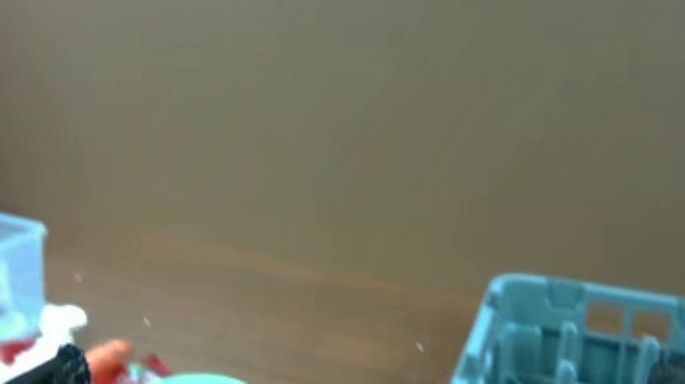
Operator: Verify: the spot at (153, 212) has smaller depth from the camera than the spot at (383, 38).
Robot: No
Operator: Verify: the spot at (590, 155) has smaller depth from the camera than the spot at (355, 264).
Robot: Yes
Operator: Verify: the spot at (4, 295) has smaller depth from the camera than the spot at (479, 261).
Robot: Yes
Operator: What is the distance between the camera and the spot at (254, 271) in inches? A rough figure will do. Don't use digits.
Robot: Twenty-nine inches
